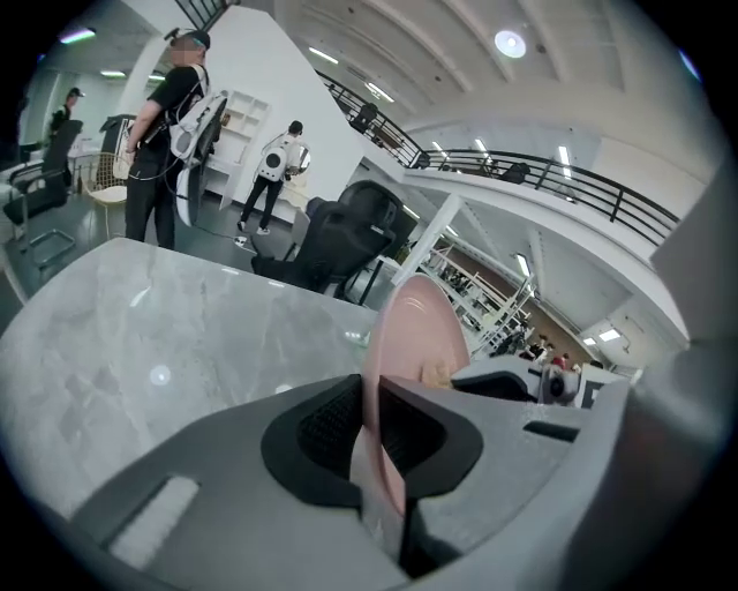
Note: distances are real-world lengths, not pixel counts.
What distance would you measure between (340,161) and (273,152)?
1.455 metres

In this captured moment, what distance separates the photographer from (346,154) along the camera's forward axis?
2.730 meters

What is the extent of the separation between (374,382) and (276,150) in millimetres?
2643

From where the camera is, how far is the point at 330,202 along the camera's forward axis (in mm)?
579

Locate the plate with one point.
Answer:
[409,334]

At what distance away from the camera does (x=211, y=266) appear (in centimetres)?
38.3

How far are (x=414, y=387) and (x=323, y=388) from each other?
0.048 meters

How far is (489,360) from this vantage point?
0.536ft

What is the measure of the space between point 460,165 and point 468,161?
0.233m

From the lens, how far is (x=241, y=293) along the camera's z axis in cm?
38.4

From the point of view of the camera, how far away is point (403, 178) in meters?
4.550

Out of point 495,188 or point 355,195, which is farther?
point 495,188

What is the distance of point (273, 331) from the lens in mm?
361

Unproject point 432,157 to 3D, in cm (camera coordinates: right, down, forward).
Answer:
(185.9, -373.9, 401.7)

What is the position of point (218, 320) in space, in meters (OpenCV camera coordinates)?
(-0.305, 0.062, 0.292)

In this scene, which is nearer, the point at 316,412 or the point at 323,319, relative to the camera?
the point at 316,412

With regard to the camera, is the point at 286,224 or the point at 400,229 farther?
the point at 286,224

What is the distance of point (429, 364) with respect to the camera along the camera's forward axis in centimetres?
16.7
